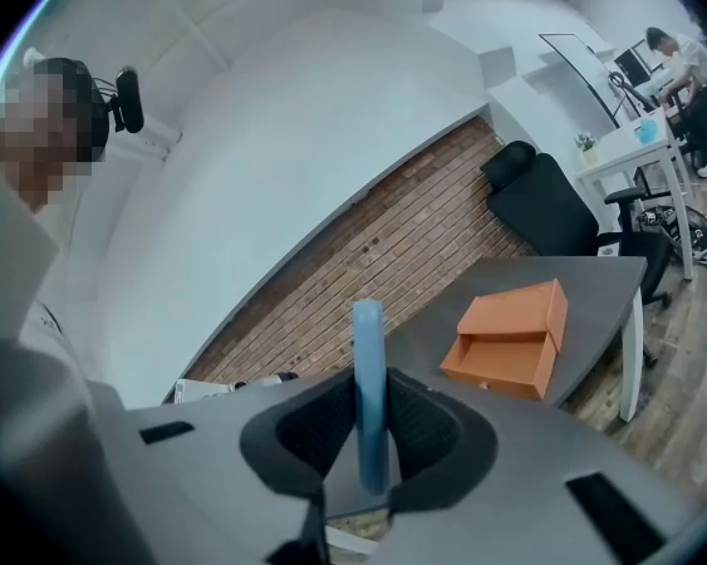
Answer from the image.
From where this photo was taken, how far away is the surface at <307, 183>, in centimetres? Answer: approx. 84.2 centimetres
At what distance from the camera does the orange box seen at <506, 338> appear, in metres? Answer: approx. 0.338 metres
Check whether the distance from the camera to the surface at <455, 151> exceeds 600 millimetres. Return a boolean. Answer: true
